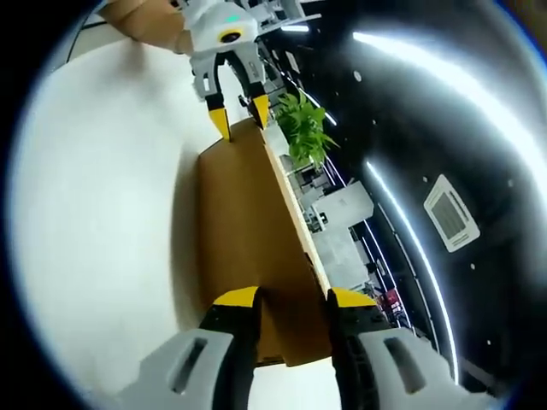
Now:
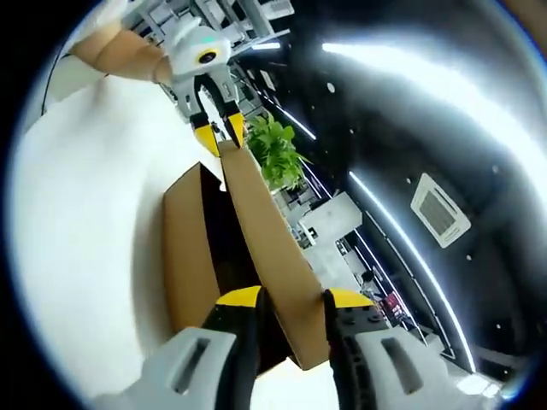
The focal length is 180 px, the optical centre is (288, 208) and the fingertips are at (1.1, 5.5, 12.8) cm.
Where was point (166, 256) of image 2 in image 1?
[200, 218]
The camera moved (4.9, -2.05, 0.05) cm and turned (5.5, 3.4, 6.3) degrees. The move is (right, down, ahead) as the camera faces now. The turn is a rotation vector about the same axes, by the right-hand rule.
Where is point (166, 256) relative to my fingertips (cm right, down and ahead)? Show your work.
In image 1: (200, 218)
Lens distortion: too large to triangulate
Depth ≈ 19.0 cm
Right of the camera ≈ -16.2 cm
Down from the camera ≈ 6.4 cm
Offset = (right, down, depth) - fingertips = (-16.2, 6.4, 19.0) - (1.1, 5.5, 12.8) = (-17.3, 0.9, 6.2) cm
Would closing now pinch that exact spot? no
